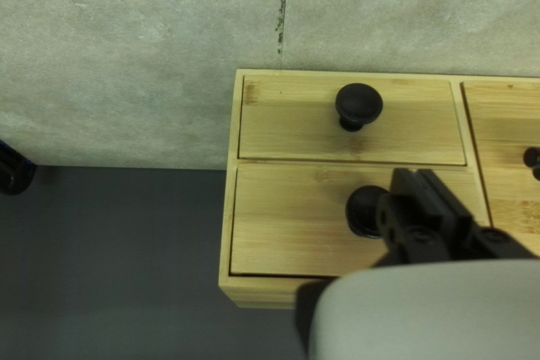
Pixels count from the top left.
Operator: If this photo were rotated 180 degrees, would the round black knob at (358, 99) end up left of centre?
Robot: yes
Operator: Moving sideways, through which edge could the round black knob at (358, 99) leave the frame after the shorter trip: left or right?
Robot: right
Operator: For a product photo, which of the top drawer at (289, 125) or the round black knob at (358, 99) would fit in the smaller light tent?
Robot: the round black knob
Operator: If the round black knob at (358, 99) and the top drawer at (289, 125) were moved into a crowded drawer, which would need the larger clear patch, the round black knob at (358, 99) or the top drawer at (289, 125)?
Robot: the top drawer
